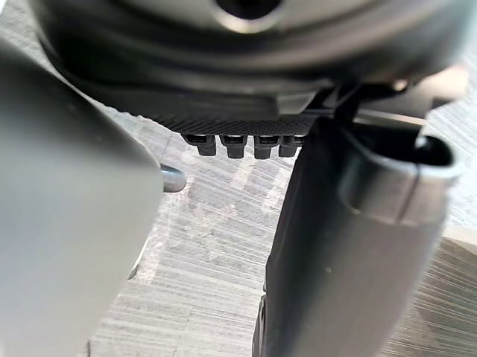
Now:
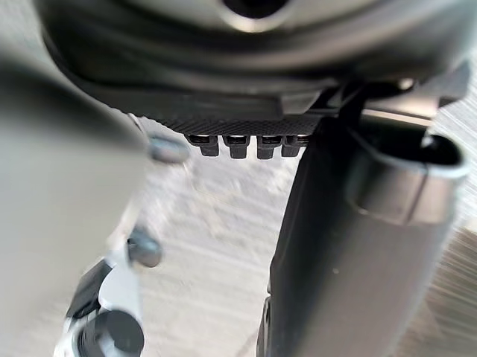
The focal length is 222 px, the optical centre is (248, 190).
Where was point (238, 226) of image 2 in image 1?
[236, 249]
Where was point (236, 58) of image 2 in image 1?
on the gripper
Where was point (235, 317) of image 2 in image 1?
[236, 345]
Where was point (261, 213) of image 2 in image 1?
[257, 234]
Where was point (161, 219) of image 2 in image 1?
[158, 247]
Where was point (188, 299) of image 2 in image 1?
[186, 331]
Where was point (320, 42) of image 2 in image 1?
on the gripper
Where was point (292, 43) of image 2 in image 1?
on the gripper
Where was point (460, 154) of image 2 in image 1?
on the gripper
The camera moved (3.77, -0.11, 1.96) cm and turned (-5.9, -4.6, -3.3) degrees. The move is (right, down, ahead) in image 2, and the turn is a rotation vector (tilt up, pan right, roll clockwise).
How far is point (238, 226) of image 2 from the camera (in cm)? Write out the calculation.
Same point in image 1: (236, 249)
Lens distortion: small
Without the rotation = (236, 249) rotated by (5.9, 4.6, 3.3) degrees = (251, 225)
Parallax in x = 251 − 238 = 13 px
Pixels from centre = 251 − 248 = 3 px
Depth = (focal length × move right − pixels from centre × move ahead) / parallax = (222 × 3.77 − 3 × 1.96) / 13 = (836.94 − 5.88) / 13 = 831.06 / 13 = 63.9 cm
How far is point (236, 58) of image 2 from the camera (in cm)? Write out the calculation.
Same point in image 1: it moves with the camera, so can't triangulate
Depth by eye ≈ 4.2 cm
